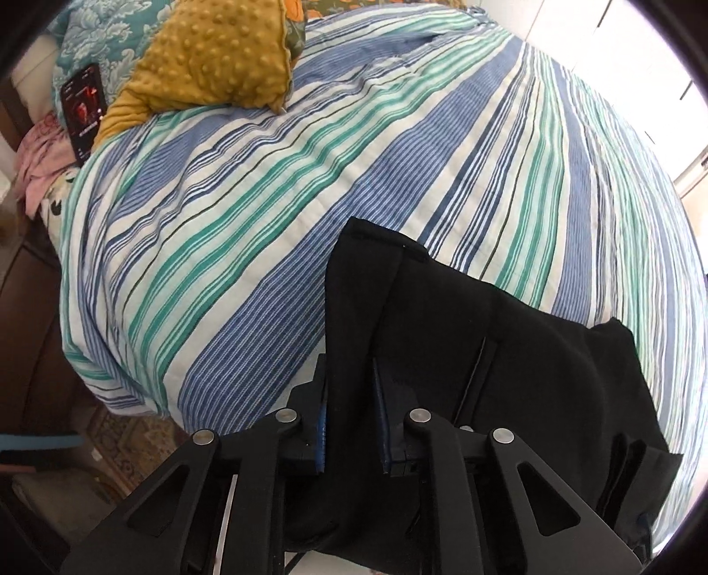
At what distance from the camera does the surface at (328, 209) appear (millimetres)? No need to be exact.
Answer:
Approx. 197 mm.
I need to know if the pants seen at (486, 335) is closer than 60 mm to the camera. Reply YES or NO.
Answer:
NO.
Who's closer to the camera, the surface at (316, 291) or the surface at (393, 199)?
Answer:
The surface at (316, 291).
